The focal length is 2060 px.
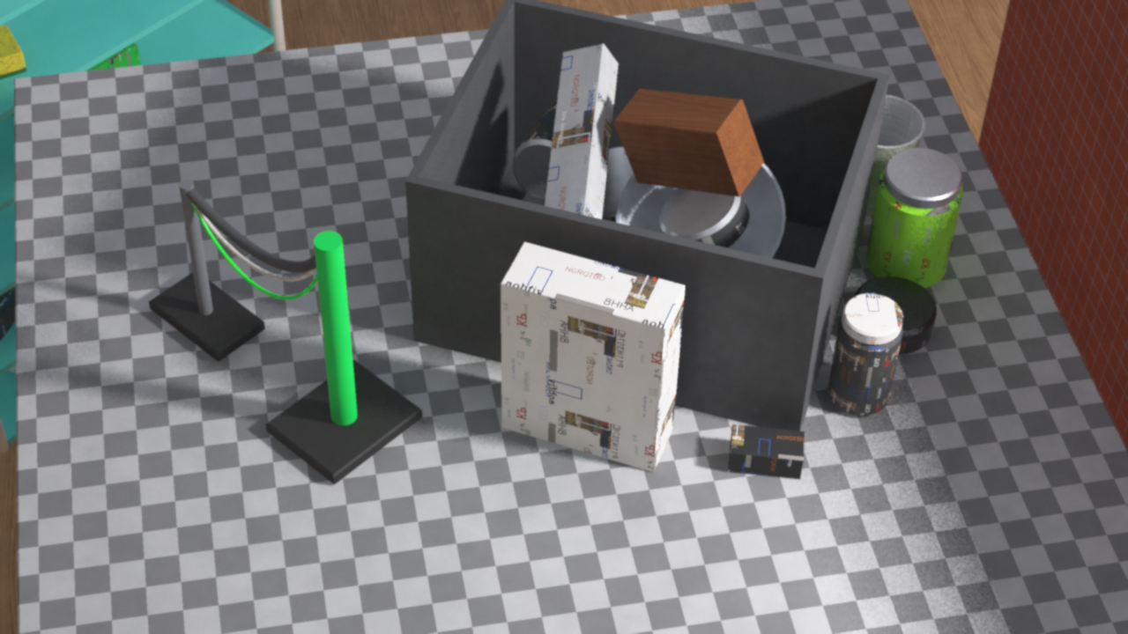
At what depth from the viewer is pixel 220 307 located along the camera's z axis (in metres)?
2.09

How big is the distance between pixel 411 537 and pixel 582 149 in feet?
1.33

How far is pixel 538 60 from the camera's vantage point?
2.16 meters

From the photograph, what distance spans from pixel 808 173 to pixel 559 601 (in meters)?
0.56

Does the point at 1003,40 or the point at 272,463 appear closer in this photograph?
the point at 272,463

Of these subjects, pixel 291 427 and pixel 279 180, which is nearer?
pixel 291 427

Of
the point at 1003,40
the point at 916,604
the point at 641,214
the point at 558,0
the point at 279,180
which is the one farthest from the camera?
the point at 558,0

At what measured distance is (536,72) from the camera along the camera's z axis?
217.3 cm

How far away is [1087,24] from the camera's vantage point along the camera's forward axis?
2342mm

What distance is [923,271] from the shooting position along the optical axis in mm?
2120

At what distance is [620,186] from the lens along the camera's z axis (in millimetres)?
2080

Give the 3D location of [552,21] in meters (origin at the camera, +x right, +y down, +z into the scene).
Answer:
(-0.012, -0.304, 2.118)

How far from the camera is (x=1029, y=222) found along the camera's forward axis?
2.59 m

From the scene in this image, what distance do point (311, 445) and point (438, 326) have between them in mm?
185

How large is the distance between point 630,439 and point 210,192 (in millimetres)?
585

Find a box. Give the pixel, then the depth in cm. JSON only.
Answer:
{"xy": [582, 131], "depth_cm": 198.8}

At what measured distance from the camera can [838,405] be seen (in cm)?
202.1

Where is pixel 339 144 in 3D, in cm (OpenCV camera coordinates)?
(-24.9, -19.2, 228.7)
